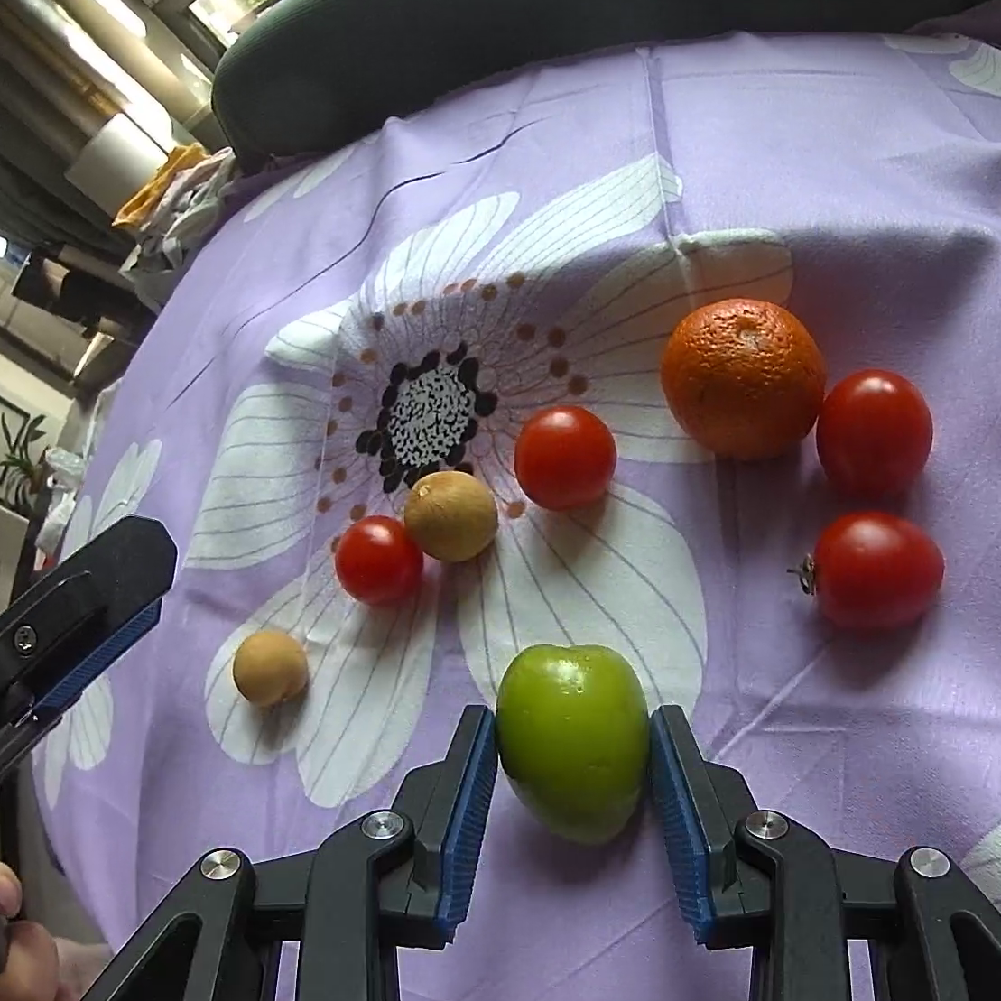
If the image were rotated by 180 degrees, would the green fruit at 573,741 lie to the left or right of the orange at 742,377? right
Would sliding the green fruit at 573,741 a little leftward in the image bring it nearer to the red tomato at 875,432? no
Does the red tomato at 875,432 appear somewhere other than left of the photo's centre? yes
If the photo were rotated 90 degrees clockwise, which would be further right: the green fruit at 573,741 or the red tomato at 875,432? the red tomato
